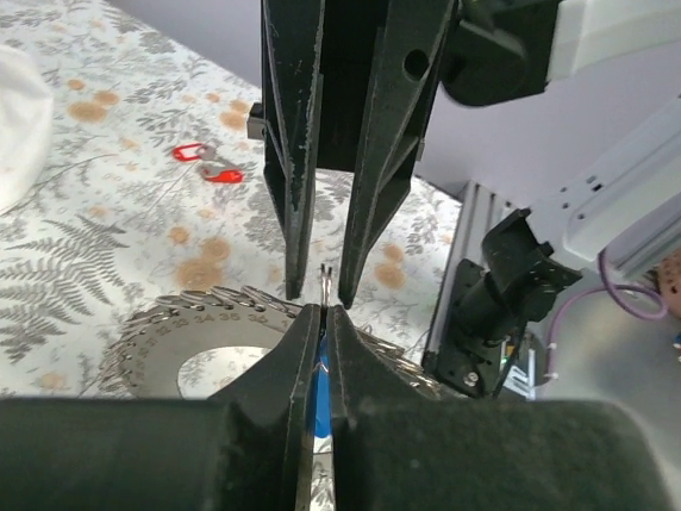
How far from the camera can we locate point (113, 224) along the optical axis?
44.6 cm

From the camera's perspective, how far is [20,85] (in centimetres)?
45.0

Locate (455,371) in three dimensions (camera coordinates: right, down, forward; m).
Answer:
(0.118, 0.119, 0.480)

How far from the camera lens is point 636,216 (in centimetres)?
39.4

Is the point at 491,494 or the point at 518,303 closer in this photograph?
the point at 491,494

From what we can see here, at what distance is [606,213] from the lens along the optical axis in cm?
38.9

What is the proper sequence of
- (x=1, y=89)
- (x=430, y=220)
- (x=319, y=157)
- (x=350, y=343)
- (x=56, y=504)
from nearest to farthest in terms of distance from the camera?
(x=56, y=504) < (x=350, y=343) < (x=319, y=157) < (x=1, y=89) < (x=430, y=220)

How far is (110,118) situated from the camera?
54.3cm

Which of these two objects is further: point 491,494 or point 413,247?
point 413,247

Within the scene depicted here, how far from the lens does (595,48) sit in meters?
0.264

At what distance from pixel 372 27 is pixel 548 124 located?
0.631m

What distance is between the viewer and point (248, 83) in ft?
2.355

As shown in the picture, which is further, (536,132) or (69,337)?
(536,132)

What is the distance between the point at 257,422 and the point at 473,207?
2.381 ft

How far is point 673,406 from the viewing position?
1.934 feet

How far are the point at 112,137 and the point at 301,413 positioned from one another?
0.543 metres

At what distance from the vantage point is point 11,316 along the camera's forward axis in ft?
1.154

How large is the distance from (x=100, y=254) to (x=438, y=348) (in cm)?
35.0

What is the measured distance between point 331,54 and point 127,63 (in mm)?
586

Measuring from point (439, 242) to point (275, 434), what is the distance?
1.997 ft

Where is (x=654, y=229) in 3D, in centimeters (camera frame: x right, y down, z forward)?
(49.1, -4.1, 72.5)

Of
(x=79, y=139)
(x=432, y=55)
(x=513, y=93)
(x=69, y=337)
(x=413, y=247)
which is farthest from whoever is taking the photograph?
(x=413, y=247)

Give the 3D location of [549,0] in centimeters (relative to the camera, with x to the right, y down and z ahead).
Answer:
(10.8, -13.1, 23.7)
